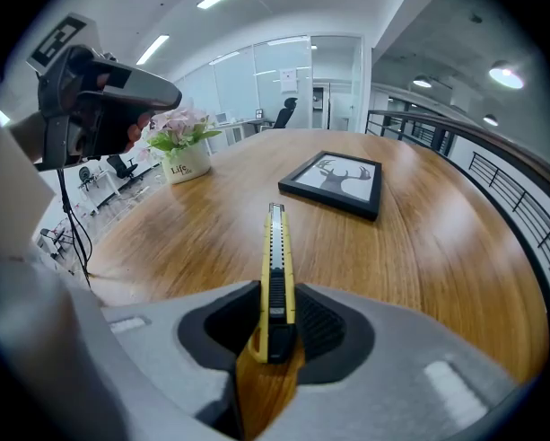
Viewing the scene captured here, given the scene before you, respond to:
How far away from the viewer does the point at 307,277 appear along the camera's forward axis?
11.5 cm

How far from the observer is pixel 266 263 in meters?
0.12

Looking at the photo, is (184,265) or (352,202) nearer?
(184,265)

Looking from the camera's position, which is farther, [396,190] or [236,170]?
[236,170]

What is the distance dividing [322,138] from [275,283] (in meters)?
0.56

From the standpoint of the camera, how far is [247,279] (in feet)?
0.39

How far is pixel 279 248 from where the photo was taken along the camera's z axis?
5.15 inches

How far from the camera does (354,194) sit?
0.18m

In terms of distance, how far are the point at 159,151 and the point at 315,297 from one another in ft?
1.34

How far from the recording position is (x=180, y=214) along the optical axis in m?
0.20

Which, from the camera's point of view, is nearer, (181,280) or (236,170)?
(181,280)

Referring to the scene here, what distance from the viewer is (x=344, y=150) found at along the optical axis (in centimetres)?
35.6

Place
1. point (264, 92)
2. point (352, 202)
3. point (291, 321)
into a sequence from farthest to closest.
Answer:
point (264, 92), point (352, 202), point (291, 321)

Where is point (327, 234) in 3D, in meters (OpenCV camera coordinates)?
(0.059, 0.017, 0.148)

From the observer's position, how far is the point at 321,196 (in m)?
0.18

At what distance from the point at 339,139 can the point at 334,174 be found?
362 millimetres

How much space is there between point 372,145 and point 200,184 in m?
0.60

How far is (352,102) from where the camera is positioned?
226.7 centimetres

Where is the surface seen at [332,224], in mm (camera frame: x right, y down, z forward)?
(70, 6, 157)

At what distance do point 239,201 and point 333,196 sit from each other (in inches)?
5.60

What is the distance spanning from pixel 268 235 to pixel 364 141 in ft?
1.96

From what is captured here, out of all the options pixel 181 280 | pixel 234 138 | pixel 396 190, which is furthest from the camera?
pixel 234 138

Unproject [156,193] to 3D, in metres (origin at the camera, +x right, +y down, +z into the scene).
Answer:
(-0.302, -0.066, 0.277)
